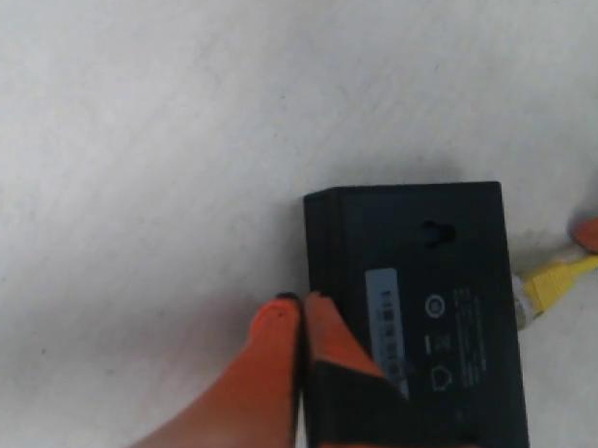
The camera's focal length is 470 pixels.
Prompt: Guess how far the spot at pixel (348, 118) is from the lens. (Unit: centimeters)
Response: Roughly 14.7 cm.

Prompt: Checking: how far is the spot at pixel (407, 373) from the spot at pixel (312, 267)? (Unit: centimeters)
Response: They're about 3.6 cm apart.

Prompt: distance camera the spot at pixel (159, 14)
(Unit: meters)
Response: Roughly 0.128 m.

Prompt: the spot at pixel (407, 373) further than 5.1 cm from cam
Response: Yes.

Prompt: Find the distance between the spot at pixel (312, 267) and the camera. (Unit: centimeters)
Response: 13.0 cm, roughly.

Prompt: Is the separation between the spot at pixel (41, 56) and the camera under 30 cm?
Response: Yes.

